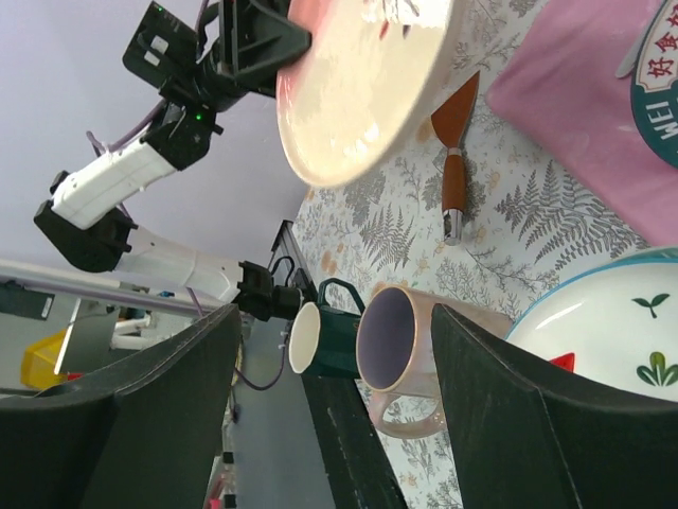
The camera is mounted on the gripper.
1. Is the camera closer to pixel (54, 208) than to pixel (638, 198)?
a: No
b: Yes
a
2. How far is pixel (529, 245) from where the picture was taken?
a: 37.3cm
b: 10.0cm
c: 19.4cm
a
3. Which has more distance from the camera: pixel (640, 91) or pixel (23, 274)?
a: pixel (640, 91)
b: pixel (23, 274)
b
